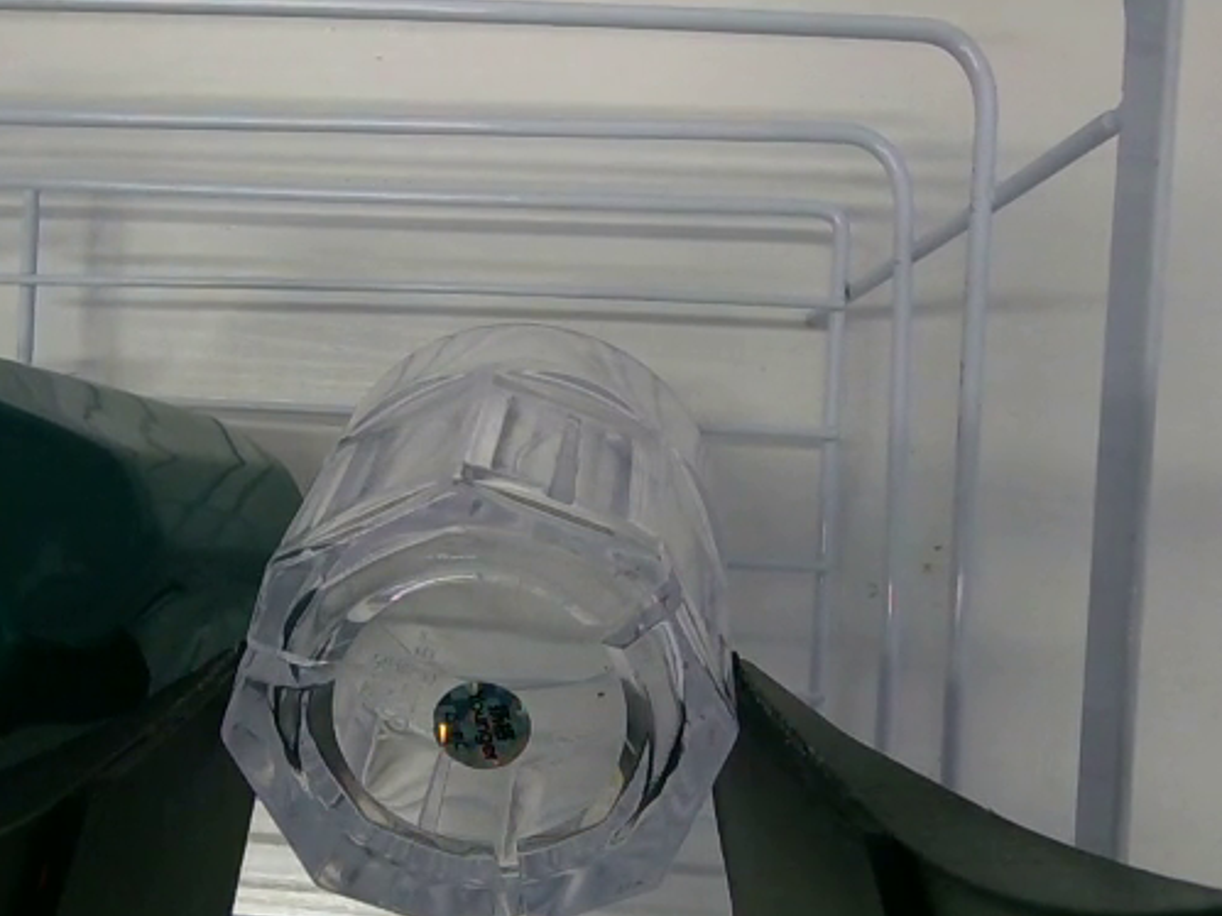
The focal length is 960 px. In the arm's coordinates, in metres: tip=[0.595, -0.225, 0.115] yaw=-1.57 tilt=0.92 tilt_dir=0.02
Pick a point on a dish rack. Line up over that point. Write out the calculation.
Dish rack: at (282, 912)
Where the gripper would land: (489, 676)
Gap right in the image: about -0.061 m
Gap up in the image: about -0.069 m
Image right, in the arm's axes = (cos(yaw), sin(yaw)) = (cos(-1.57), sin(-1.57)) = (0.001, -1.000)
Image up, in the arm's axes = (-sin(yaw), cos(yaw)) = (1.000, 0.001)
Move = gap right * image right + gap up * image up = -0.061 * (0.001, -1.000) + (-0.069) * (1.000, 0.001) = (-0.069, 0.061) m
New position = tip + move = (0.595, -0.225) + (-0.069, 0.061) = (0.526, -0.164) m
Length of the move = sqrt((-0.069)^2 + 0.061^2) = 0.092 m
Lined up before moving (within 0.02 m)? 0.092 >= 0.02, so no
